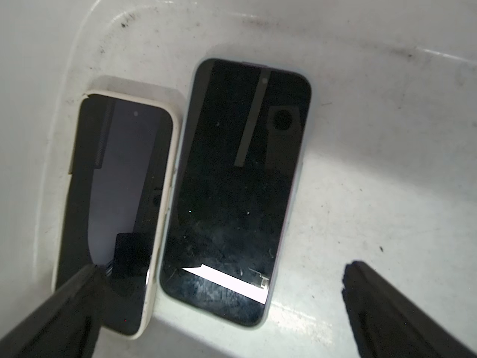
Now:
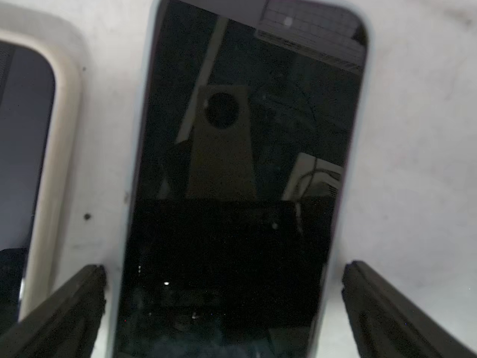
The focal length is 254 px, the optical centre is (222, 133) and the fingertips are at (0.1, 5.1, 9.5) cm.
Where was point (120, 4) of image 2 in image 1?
[189, 71]
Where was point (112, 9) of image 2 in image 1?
[185, 74]
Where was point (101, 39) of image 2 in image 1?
[180, 91]
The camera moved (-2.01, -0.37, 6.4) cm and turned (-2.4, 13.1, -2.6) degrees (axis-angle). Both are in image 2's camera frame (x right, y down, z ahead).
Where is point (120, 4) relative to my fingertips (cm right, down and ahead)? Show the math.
Match in image 1: (189, 71)
Lens distortion: small
Corrected for the turn = (189, 71) rotated by (2.4, -13.1, 2.6) degrees = (130, 53)
Shift in y = 53 - 4 = 49 px
Pixels from centre = 53 - 133 = -80 px
Depth = (focal length × move down - pixels from centre × move ahead) / shift = (254 × (-0.37) - (-80) × 6.4) / 49 = (-93.98 - (-512)) / 49 = 418.02 / 49 = 8.5 cm
Right of the camera ≈ -3.4 cm
Down from the camera ≈ -4.0 cm
Offset = (right, down, depth) - fingertips = (-3.4, -4.0, 8.5) - (0.1, 5.1, 9.5) = (-3.5, -9.1, -1.0) cm
Between the fingers? no
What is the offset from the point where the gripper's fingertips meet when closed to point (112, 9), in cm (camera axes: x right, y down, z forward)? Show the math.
Match in image 1: (185, 74)
Lens distortion: small
Corrected for the turn = (185, 74) rotated by (2.4, -13.1, 2.6) degrees = (125, 55)
Shift in y = 55 - 9 = 46 px
Pixels from centre = 55 - 133 = -78 px
Depth = (focal length × move down - pixels from centre × move ahead) / shift = (254 × (-0.37) - (-78) × 6.4) / 46 = (-93.98 - (-499.2)) / 46 = 405.22 / 46 = 8.8 cm
Right of the camera ≈ -3.8 cm
Down from the camera ≈ -4.0 cm
Offset = (right, down, depth) - fingertips = (-3.8, -4.0, 8.8) - (0.1, 5.1, 9.5) = (-3.9, -9.1, -0.7) cm
Between the fingers? no
